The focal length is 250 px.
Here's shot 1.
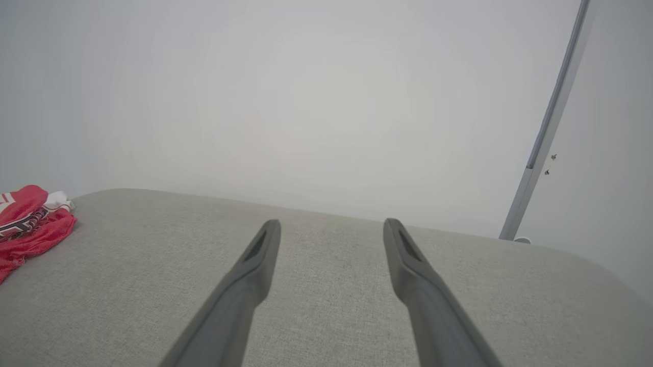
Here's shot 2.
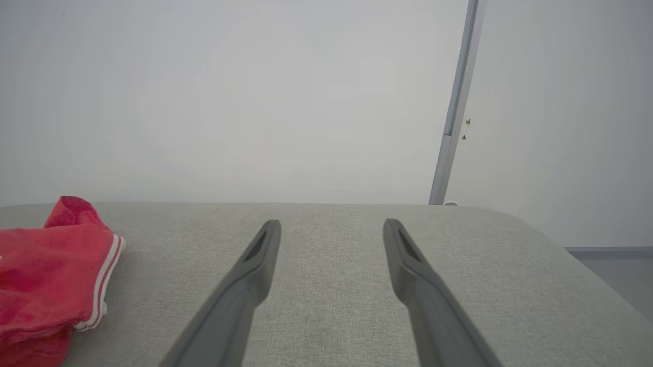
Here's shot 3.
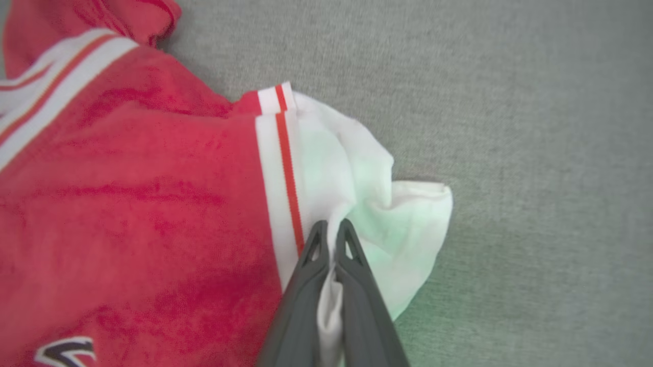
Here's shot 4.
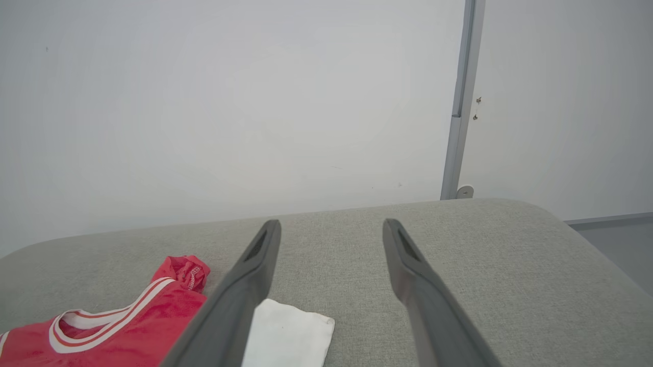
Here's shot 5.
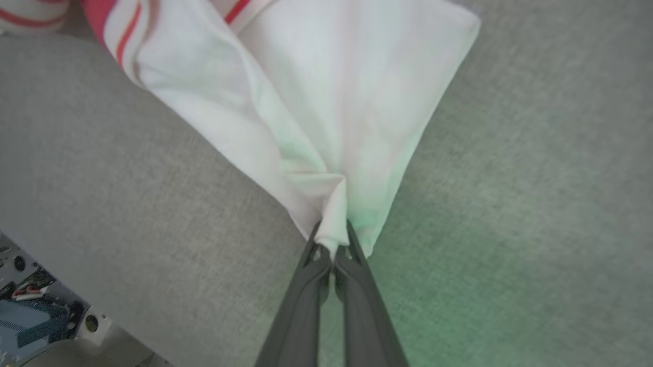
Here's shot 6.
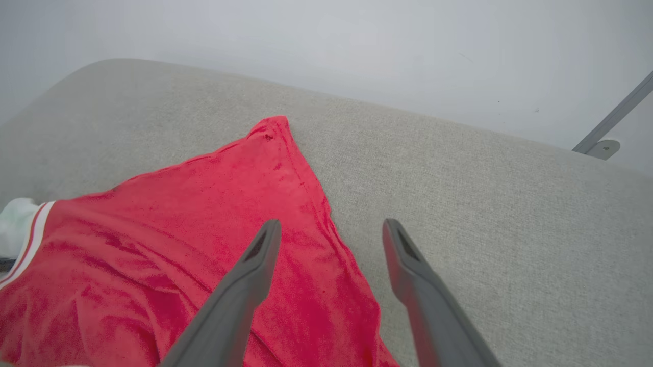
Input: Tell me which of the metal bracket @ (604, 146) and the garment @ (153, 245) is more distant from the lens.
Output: the metal bracket
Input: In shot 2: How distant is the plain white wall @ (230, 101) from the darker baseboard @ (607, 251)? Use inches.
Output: 48.5 inches
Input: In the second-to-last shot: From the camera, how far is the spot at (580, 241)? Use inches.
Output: 3.4 inches
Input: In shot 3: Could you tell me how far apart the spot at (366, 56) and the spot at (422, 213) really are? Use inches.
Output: 3.6 inches
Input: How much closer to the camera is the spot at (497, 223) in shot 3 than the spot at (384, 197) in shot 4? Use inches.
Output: 19.5 inches
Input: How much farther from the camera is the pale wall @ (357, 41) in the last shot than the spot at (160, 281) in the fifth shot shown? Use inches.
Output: 13.4 inches
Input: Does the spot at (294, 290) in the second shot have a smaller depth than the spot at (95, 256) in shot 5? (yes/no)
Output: no
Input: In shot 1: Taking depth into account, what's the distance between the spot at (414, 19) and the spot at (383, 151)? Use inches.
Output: 10.4 inches
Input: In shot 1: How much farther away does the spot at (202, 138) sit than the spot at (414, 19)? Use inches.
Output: 7.4 inches
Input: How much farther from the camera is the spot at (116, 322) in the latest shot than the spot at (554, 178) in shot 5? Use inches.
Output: 4.5 inches
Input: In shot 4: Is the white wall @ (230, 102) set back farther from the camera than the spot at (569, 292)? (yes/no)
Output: yes
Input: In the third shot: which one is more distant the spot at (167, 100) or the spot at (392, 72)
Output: the spot at (392, 72)
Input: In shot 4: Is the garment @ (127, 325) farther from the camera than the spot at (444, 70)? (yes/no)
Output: no
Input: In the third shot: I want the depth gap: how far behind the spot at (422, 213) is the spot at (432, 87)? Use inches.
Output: 1.0 inches
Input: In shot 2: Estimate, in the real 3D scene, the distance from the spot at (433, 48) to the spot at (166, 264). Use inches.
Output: 22.7 inches
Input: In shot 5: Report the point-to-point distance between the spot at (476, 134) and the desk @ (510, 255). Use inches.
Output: 1.8 inches
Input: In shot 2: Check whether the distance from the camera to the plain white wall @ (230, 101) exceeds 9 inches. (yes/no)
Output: yes
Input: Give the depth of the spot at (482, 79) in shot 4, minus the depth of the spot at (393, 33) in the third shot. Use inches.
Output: 15.9 inches
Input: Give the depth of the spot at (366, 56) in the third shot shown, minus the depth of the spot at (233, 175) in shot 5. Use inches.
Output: 1.6 inches
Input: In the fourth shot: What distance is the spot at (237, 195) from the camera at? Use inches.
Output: 24.1 inches
